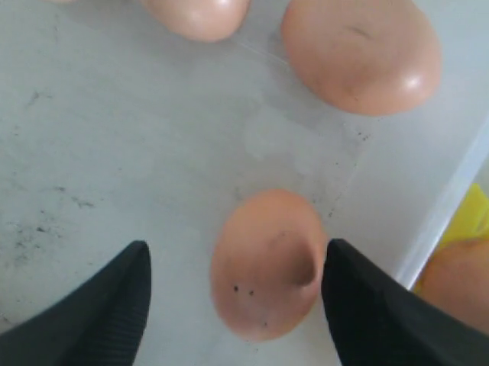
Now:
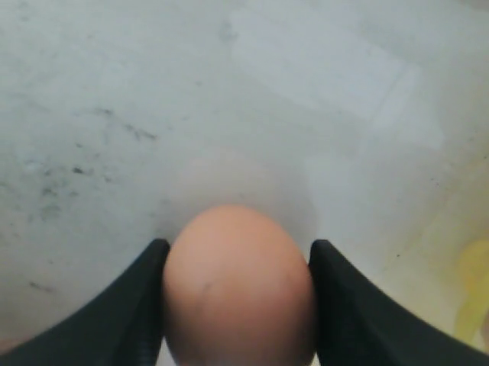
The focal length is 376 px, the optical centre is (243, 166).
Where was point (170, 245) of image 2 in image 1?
on the gripper
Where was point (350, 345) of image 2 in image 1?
on the gripper
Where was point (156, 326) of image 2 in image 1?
on the gripper
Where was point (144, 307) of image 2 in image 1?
on the gripper
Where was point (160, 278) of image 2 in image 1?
on the gripper
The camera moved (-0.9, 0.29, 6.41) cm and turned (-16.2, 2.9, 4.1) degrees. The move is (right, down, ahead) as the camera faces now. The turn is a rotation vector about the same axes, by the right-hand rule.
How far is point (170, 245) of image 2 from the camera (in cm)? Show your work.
Match in image 1: it moves with the camera, so can't triangulate
Depth by eye ≈ 11.4 cm
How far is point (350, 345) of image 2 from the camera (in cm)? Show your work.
Match in image 1: it moves with the camera, so can't triangulate
Depth by eye ≈ 8.3 cm
